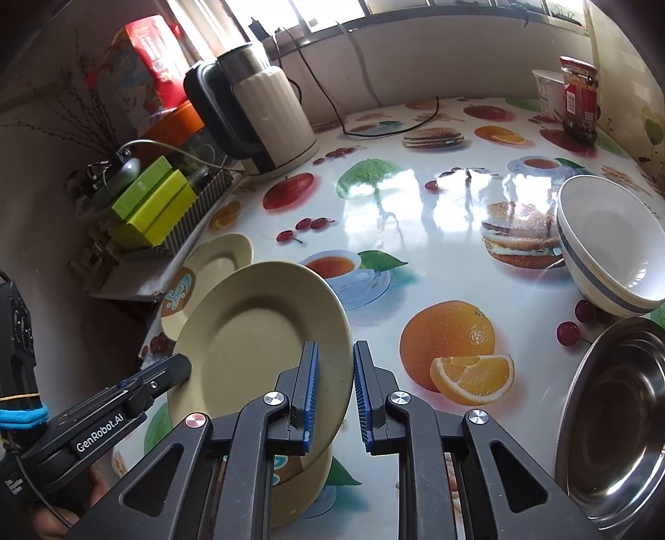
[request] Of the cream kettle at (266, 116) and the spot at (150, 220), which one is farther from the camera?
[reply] The spot at (150, 220).
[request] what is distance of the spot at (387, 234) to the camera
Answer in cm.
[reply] Approximately 22.8 cm.
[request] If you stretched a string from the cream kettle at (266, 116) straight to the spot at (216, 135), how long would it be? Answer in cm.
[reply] Approximately 9.0 cm.
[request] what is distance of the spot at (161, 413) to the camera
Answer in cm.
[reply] Approximately 20.3 cm.
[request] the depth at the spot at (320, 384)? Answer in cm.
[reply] Approximately 11.9 cm.
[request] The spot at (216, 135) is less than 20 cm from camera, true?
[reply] Nope.
